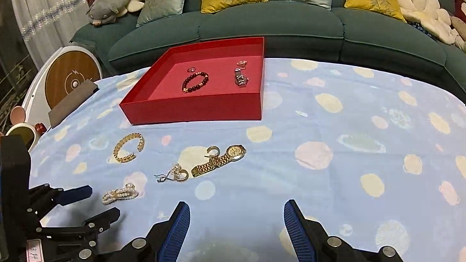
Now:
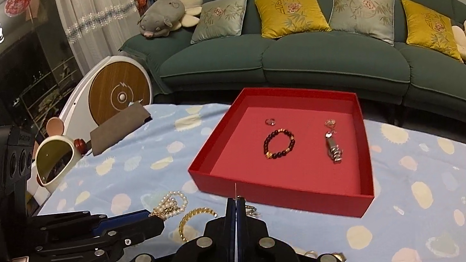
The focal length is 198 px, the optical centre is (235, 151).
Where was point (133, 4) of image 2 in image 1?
out of view
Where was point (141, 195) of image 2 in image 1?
[88, 141]
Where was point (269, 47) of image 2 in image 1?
[205, 20]
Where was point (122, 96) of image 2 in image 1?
[74, 83]
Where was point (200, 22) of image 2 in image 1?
[145, 6]
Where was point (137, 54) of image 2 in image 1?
[87, 43]
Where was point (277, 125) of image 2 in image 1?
[196, 71]
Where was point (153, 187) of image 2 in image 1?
[98, 132]
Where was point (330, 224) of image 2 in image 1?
[231, 126]
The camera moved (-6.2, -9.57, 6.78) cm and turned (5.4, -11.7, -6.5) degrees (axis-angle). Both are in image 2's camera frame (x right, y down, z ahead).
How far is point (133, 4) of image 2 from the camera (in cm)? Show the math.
Same point in image 1: out of view, so can't triangulate
Estimated depth ≈ 113.1 cm
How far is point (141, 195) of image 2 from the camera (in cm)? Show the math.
Same point in image 1: (88, 141)
Lens distortion: too large to triangulate
Estimated depth ≈ 31.7 cm
